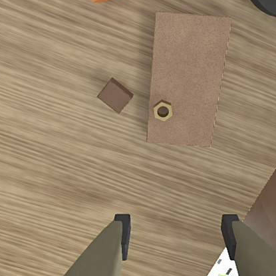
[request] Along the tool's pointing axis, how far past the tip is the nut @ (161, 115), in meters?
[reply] about 0.170m
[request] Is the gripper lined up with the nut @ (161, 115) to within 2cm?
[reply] yes
